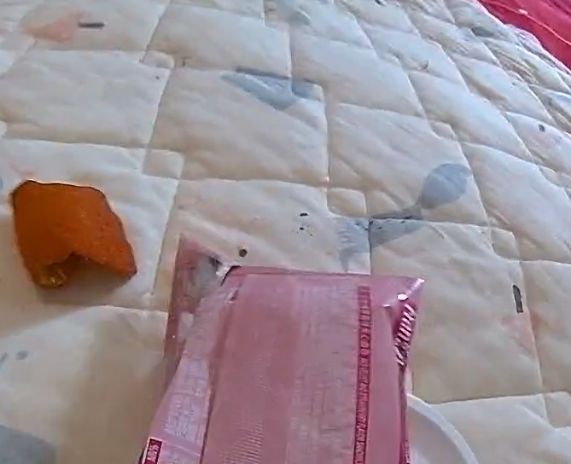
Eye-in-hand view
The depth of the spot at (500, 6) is 58.4 cm.
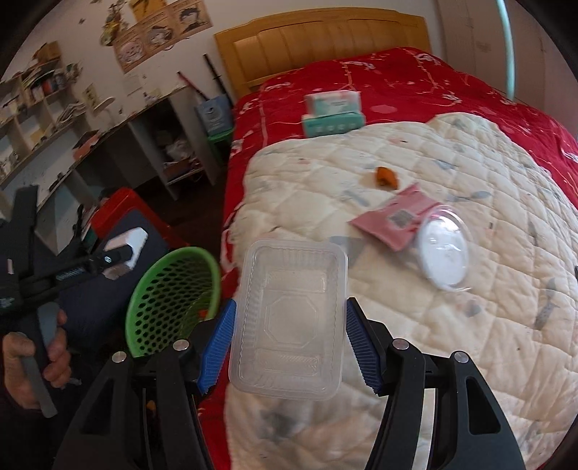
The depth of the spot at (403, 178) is 31.4 cm.
